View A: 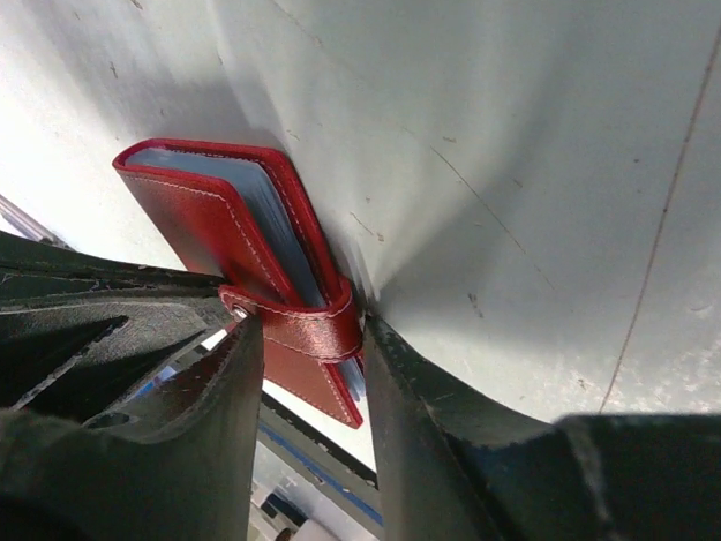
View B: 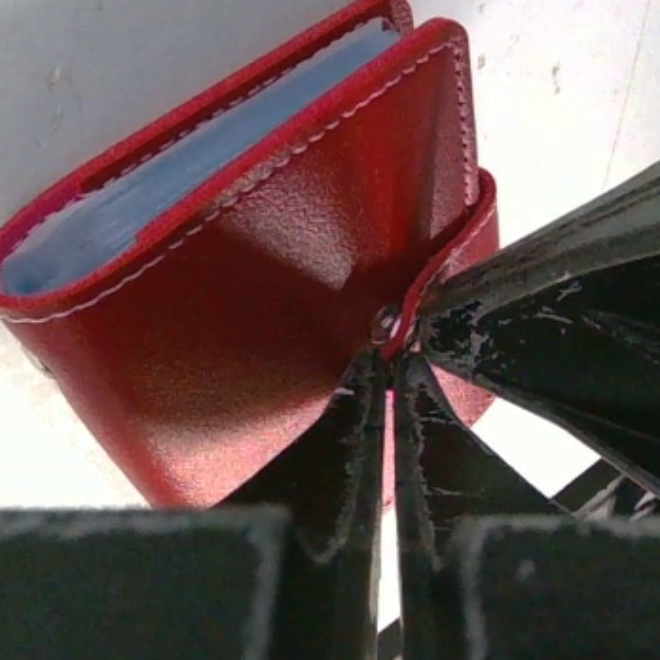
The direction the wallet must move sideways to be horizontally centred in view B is right.
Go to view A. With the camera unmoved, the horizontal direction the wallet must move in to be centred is right.
